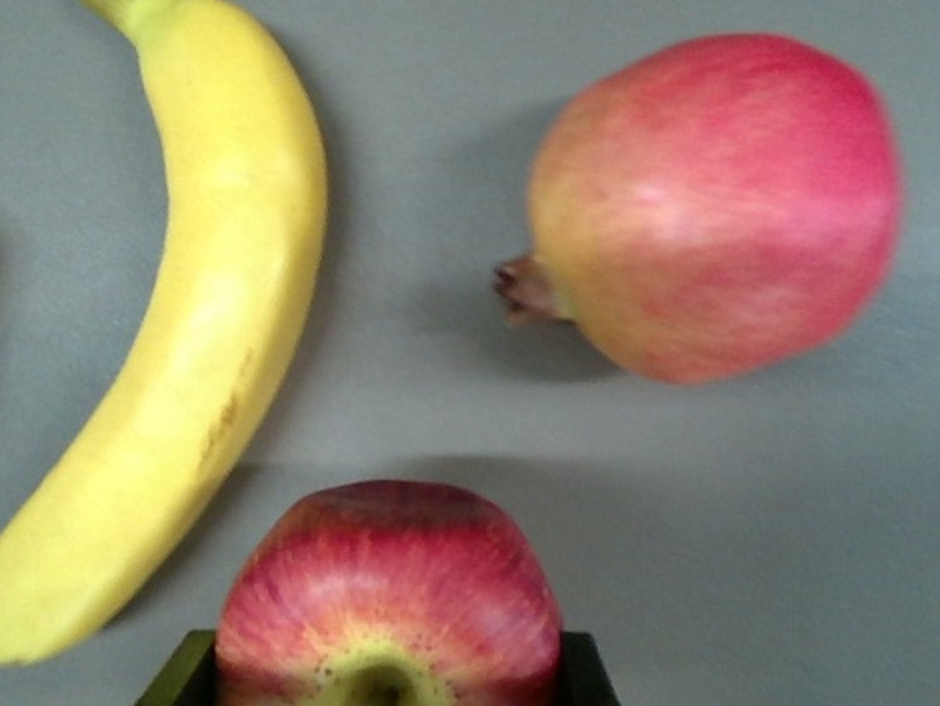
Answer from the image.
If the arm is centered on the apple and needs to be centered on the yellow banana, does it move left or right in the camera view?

left

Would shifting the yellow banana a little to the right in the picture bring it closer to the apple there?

yes

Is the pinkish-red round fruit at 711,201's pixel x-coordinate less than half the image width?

no

